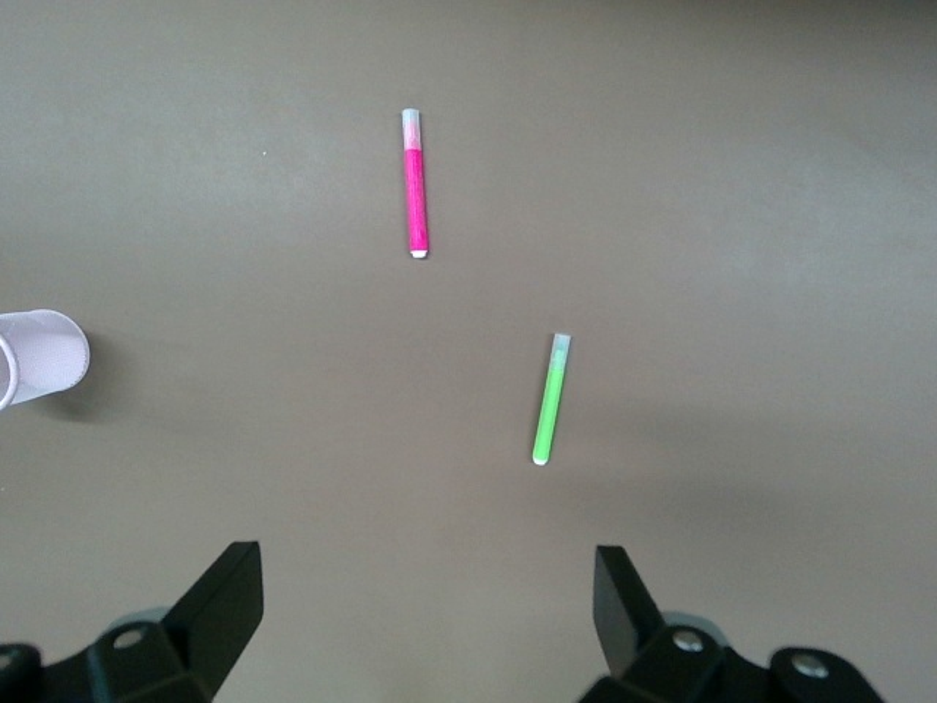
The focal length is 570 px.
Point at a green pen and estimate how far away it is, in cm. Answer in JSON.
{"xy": [549, 400], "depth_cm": 55.8}
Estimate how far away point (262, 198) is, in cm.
53.5
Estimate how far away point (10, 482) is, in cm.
58.4
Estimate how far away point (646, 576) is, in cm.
59.7
